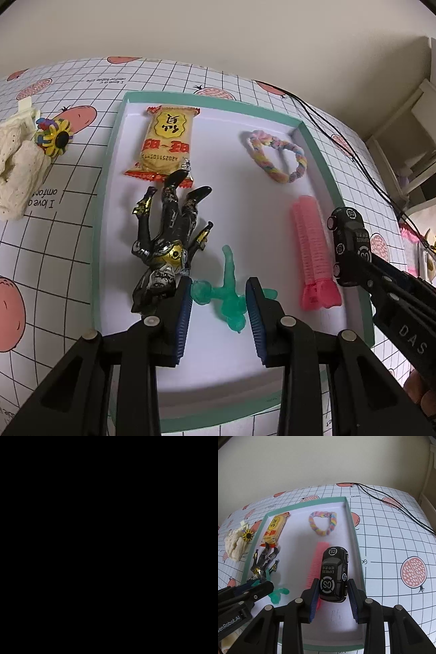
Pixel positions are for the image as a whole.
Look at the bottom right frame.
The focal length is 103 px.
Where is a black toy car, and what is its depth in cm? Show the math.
Location: (333, 575)
Endpoints: (320, 573), (347, 574)
Span in the image = √((347 - 320)² + (574 - 573)²) = 27 px
True span ≈ 3.2 cm
Distance = focal length · true span / span in the image = 103 · 3.2 / 27 = 12.2 cm
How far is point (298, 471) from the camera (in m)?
0.31
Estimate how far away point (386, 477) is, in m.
0.29
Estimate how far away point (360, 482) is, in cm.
33.6
